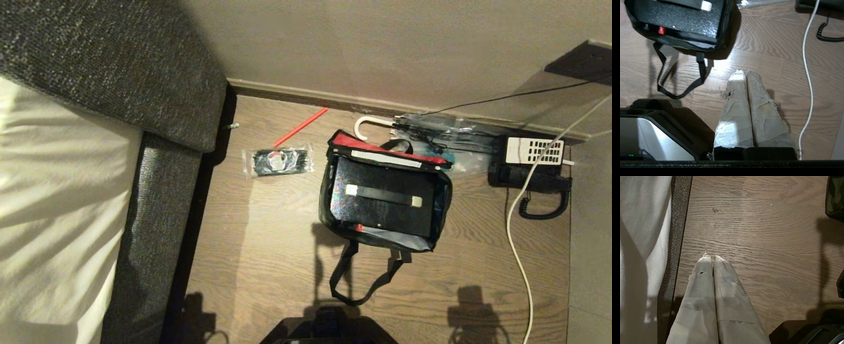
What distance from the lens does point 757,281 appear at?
62.6cm

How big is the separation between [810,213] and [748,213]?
16.3cm

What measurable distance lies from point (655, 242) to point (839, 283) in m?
0.554

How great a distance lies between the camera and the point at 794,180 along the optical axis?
25.59 inches

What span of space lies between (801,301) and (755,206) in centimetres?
28.7

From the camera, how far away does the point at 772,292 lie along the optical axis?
2.068 ft

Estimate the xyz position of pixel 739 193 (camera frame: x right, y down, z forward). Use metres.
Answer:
(0.018, -0.180, 0.630)

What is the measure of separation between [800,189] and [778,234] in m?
0.132

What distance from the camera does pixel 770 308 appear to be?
0.628 m

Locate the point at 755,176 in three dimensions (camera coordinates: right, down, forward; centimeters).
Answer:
(5.9, -22.5, 63.7)

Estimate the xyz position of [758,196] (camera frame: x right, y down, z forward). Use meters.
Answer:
(0.069, -0.170, 0.636)

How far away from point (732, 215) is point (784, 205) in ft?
0.470

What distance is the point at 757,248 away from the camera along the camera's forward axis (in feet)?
2.065

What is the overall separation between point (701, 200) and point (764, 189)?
17.0 centimetres

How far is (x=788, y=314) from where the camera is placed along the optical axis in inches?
24.94

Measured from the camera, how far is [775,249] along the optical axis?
63.6cm

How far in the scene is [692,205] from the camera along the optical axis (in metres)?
0.610

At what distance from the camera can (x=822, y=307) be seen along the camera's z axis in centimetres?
64.5
